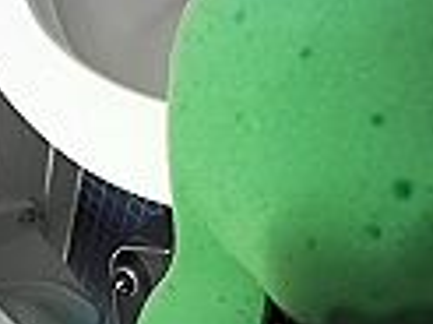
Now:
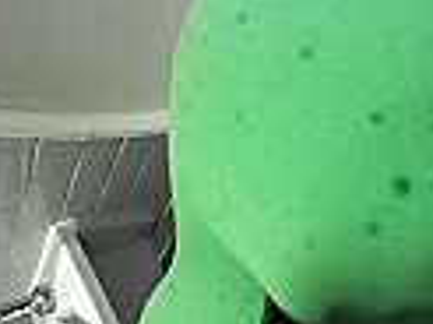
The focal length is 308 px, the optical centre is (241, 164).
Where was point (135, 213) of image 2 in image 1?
[6, 202]
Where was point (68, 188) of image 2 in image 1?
out of view
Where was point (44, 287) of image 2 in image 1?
out of view
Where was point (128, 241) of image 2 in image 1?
[8, 233]
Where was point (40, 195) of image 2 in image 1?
out of view
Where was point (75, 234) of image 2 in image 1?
out of view
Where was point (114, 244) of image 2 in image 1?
out of view
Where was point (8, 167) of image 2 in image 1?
out of view
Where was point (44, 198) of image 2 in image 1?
out of view
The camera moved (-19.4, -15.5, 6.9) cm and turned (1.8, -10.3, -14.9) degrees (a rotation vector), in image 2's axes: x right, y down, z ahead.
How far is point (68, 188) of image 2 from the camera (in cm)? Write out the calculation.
In image 1: out of view, so can't triangulate
Estimated depth ≈ 66.1 cm
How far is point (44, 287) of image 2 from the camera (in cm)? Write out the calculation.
In image 1: out of view, so can't triangulate
Estimated depth ≈ 78.4 cm
